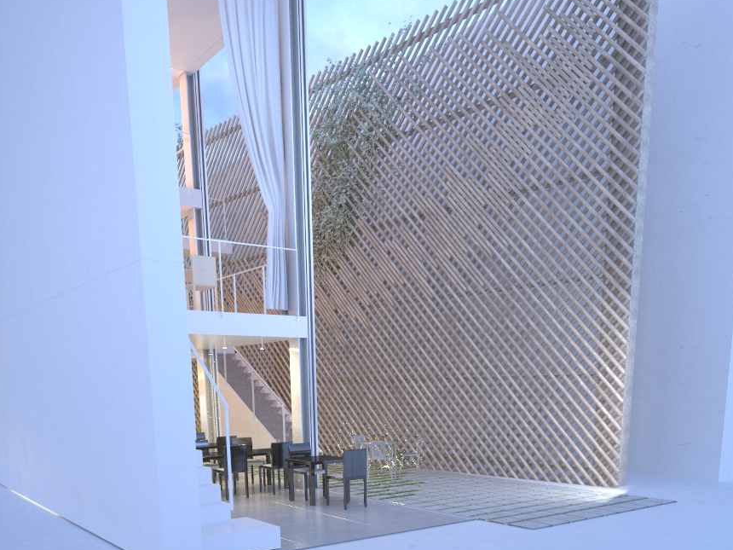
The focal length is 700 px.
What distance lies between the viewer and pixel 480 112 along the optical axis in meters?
7.07

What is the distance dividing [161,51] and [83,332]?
144cm

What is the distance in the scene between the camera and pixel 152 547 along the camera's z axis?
3.14 metres

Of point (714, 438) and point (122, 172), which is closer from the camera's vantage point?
point (122, 172)

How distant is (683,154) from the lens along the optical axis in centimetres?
672

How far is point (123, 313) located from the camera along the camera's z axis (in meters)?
3.42

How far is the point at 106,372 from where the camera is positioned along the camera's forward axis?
12.0ft

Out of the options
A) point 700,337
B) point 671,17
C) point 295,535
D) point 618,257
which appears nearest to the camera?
point 295,535

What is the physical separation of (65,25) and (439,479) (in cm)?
415

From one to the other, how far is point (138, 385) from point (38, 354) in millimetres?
1885

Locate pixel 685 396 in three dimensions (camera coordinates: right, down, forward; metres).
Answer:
(2.83, 1.03, 6.27)

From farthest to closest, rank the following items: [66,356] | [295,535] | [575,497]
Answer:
[575,497] > [66,356] > [295,535]

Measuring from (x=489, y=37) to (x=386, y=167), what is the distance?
1.42 meters

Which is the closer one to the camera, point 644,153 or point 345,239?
point 644,153

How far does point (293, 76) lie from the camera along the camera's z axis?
20.4 ft

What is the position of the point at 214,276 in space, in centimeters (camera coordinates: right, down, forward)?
(-115, 3, 564)

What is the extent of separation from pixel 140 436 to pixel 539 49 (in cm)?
485

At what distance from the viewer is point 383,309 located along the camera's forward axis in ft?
25.3

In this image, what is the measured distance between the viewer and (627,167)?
601cm

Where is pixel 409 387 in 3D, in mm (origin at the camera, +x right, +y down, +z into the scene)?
(445, 1106, 7338)

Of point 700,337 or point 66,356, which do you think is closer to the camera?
point 66,356

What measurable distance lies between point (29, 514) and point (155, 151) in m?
2.85

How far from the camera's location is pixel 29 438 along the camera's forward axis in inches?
203
